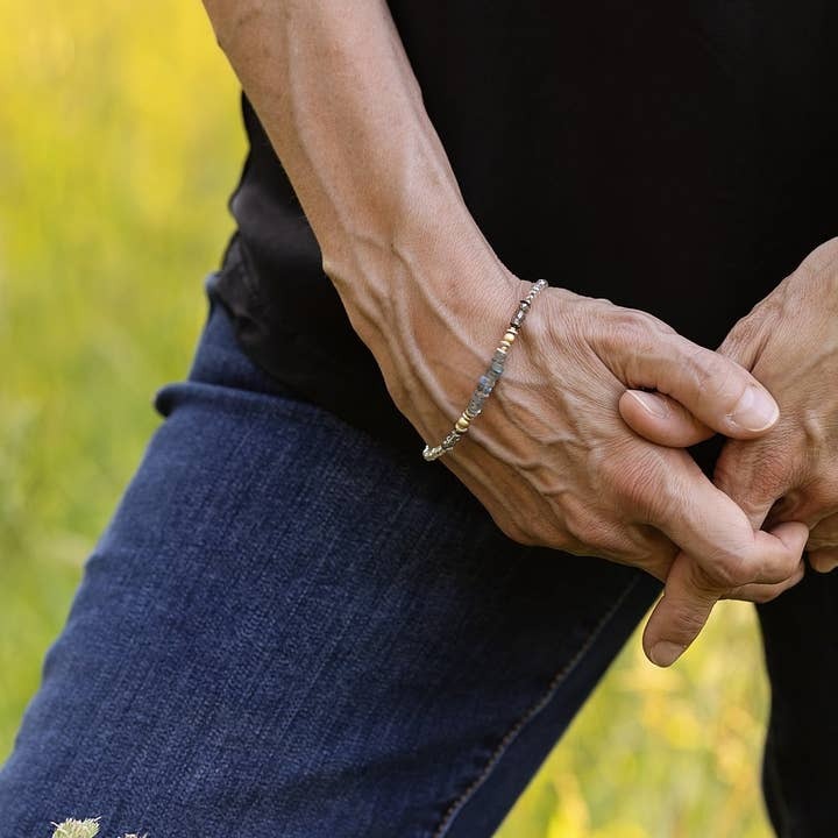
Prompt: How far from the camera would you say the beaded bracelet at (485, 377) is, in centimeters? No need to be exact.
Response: 66 cm

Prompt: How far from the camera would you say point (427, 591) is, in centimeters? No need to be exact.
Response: 74 cm

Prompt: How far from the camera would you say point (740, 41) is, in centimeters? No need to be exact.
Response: 65 cm

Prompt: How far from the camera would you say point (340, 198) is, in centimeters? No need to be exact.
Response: 67 cm

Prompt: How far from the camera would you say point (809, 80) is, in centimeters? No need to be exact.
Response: 66 cm

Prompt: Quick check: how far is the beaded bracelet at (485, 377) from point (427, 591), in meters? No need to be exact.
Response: 0.11 m

